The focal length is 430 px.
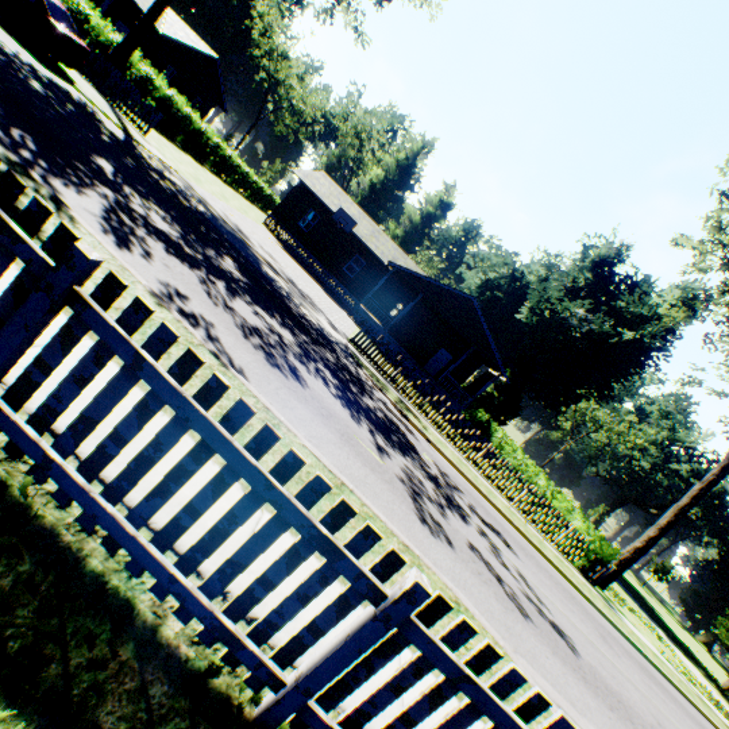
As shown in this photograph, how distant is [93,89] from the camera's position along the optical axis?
16.3 m

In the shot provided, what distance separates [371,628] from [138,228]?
309 inches

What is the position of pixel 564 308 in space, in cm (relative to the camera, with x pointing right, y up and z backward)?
(1801, 514, -3992)

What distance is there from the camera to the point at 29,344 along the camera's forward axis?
2299 mm

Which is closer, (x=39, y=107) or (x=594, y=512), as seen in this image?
(x=39, y=107)

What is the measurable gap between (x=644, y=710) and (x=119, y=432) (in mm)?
12821

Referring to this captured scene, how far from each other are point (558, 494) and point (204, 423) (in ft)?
79.5

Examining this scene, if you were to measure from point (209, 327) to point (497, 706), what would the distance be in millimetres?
5926

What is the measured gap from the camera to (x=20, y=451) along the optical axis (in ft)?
7.87

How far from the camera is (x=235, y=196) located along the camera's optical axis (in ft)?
110

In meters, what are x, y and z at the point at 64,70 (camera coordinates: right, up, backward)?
(-10.45, 10.20, -14.15)

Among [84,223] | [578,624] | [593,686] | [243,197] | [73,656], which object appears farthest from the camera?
[243,197]

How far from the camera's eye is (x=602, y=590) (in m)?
21.4

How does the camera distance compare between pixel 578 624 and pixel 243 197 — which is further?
pixel 243 197

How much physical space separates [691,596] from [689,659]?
6304 centimetres

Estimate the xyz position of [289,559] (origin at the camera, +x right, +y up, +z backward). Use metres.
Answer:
(-0.43, -1.09, -2.44)

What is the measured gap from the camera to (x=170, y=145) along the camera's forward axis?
24.5 m

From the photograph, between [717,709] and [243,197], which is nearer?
[717,709]

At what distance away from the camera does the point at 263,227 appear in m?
31.6

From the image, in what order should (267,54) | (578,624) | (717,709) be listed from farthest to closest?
1. (267,54)
2. (717,709)
3. (578,624)

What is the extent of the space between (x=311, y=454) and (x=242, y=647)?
3374 millimetres

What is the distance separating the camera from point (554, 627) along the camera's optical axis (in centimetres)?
934

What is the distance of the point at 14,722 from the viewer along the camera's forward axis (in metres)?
1.69
